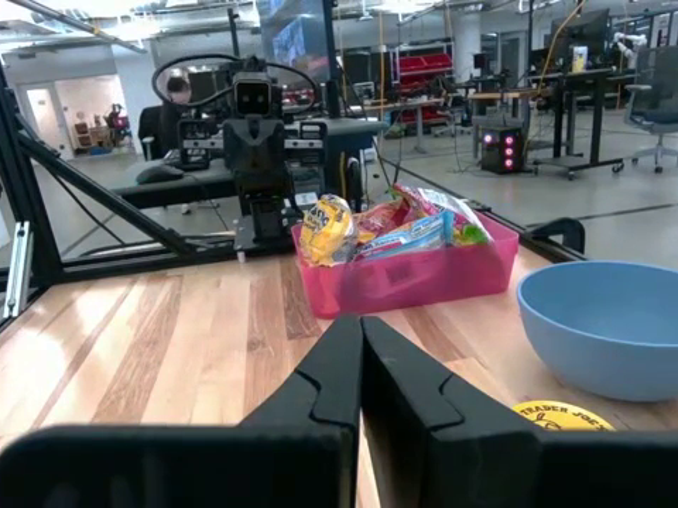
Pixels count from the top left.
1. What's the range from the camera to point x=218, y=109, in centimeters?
60.8 centimeters
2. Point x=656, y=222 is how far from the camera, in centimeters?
329.2 centimeters
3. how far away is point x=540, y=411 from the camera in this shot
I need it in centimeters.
20.1 centimeters
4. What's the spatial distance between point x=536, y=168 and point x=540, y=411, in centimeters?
530.3 centimeters
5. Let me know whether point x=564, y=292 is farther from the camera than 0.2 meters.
Yes
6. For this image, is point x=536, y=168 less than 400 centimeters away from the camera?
No
